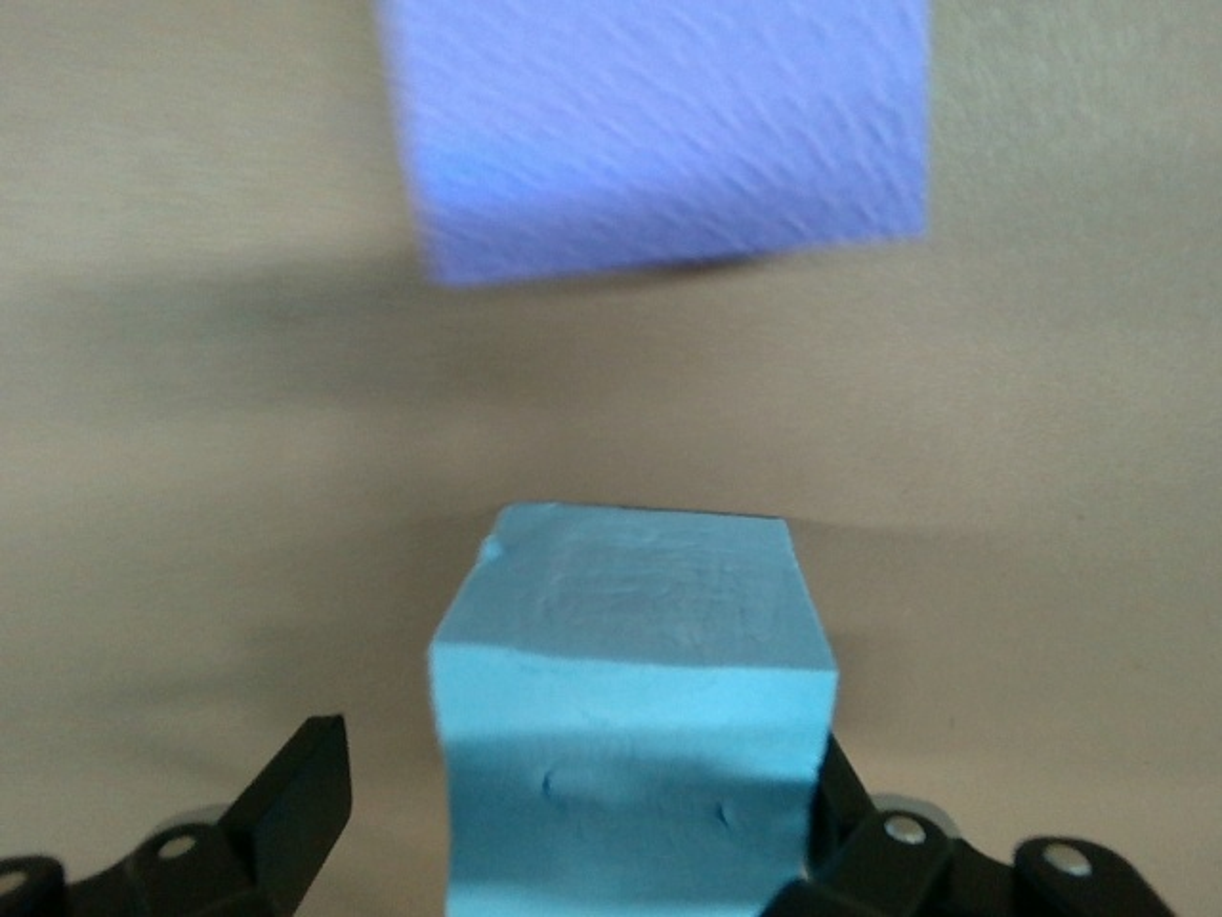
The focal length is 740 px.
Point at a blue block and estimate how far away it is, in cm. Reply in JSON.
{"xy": [642, 728], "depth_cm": 11.6}
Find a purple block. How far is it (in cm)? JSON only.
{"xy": [661, 132], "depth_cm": 11.0}
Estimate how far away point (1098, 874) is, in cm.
9.3
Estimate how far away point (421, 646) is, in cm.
17.4
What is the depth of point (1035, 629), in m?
0.163
